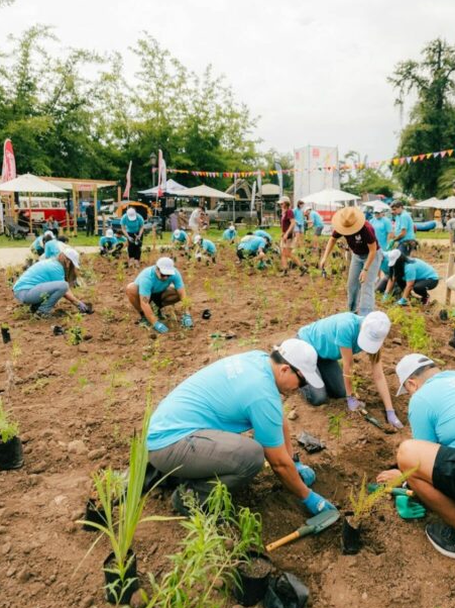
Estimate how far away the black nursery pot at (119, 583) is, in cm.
214.8
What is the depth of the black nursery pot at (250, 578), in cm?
213.9
